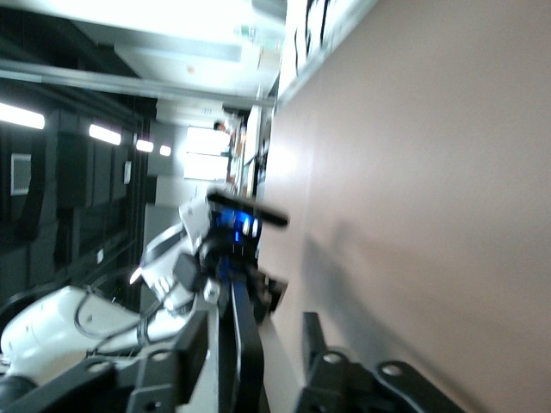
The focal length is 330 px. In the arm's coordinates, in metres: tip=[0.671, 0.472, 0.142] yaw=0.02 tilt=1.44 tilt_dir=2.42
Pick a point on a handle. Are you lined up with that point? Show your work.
Handle: pixel (241, 331)
Going straight down, the gripper lands at: (510, 336)
Error right in the picture ≈ -0.013 m
Error up in the picture ≈ 0.001 m
Picture right, in the arm's axes = (cos(yaw), sin(yaw)) = (cos(0.02), sin(0.02)) = (1.000, 0.020)
Picture up, in the arm's axes = (-sin(yaw), cos(yaw)) = (-0.020, 1.000)
Move = error right × picture right + error up × picture up = -0.013 × (1.000, 0.020) + 0.001 × (-0.020, 1.000) = (-0.013, 0.001) m
New position = tip + move = (0.671, 0.472) + (-0.013, 0.001) = (0.658, 0.473) m
Distance to move = √((-0.013)² + 0.001²) = 0.013 m
Lined up (within 0.02 m)? 0.013 < 0.02, so yes
